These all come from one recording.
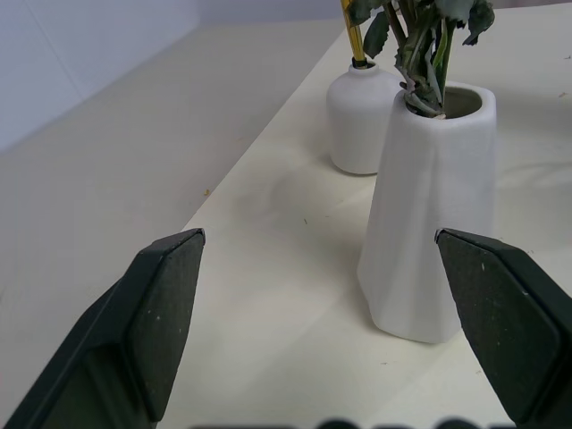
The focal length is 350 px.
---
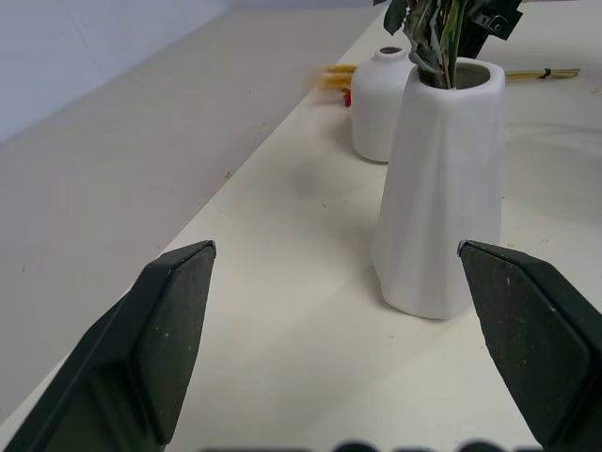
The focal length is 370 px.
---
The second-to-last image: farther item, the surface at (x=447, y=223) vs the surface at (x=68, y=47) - the surface at (x=68, y=47)
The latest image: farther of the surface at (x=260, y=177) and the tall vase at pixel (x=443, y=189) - the surface at (x=260, y=177)
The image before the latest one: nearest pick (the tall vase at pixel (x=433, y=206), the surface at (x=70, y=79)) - the tall vase at pixel (x=433, y=206)
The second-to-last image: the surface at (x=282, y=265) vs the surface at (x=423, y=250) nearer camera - the surface at (x=423, y=250)
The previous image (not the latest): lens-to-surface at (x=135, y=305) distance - 63 mm
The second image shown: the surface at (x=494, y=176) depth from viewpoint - 166 mm
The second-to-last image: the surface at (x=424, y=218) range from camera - 155 mm
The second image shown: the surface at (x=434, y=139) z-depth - 156 mm
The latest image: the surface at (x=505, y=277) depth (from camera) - 81 mm
